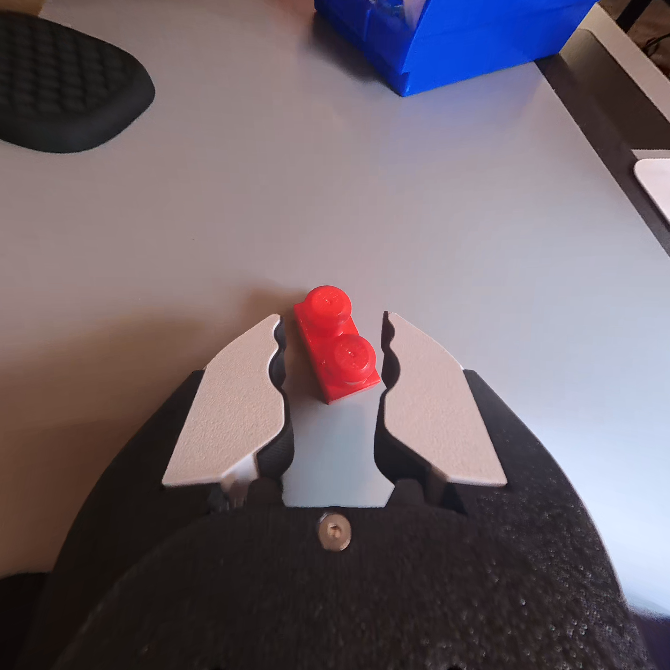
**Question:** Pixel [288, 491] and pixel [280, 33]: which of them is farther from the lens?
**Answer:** Pixel [280, 33].

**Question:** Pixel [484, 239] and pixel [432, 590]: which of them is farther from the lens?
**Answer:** Pixel [484, 239].

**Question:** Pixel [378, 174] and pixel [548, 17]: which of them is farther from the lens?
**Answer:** Pixel [548, 17].

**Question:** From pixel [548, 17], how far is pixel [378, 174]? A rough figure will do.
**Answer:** Roughly 28 cm.

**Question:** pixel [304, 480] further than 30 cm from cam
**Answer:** Nope.

